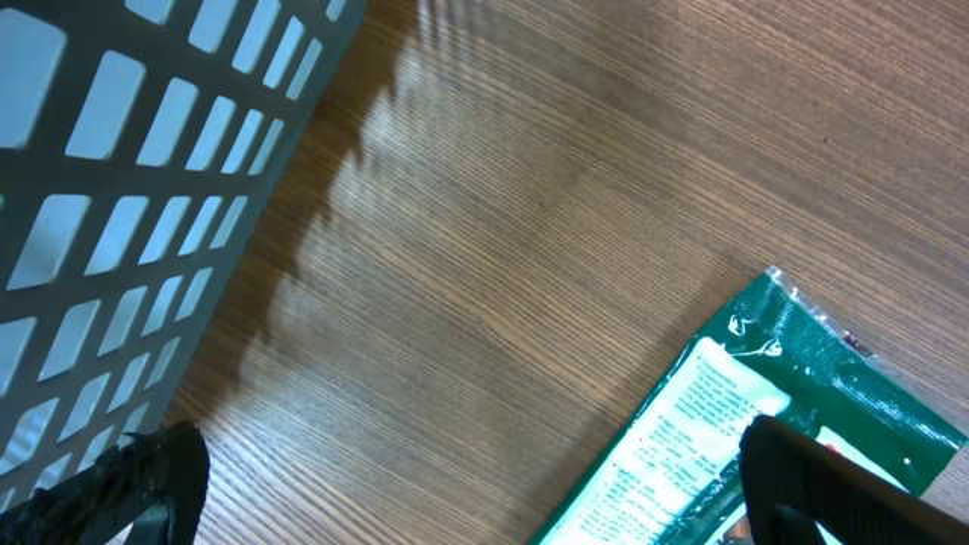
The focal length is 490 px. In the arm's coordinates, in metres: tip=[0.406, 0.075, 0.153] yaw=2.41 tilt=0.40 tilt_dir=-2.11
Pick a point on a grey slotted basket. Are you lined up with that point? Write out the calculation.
Grey slotted basket: pixel (159, 90)
Going straight down, the gripper lands at: (510, 316)
Offset right in the image ≈ -0.097 m
Offset up in the image ≈ 0.082 m
Image right, in the arm's axes = (cos(yaw), sin(yaw)) = (cos(2.41), sin(2.41)) = (-0.744, 0.668)
Image up, in the arm's axes = (-sin(yaw), cos(yaw)) = (-0.668, -0.744)
Move = offset right × image right + offset up × image up = -0.097 × (-0.744, 0.668) + 0.082 × (-0.668, -0.744) = (0.017, -0.126) m
Goal = tip + move = (0.406, 0.075) + (0.017, -0.126) = (0.423, -0.051) m
Distance to move = √(0.017² + (-0.126)²) = 0.127 m
Lined up (within 0.02 m)? 0.127 ≥ 0.02, so no
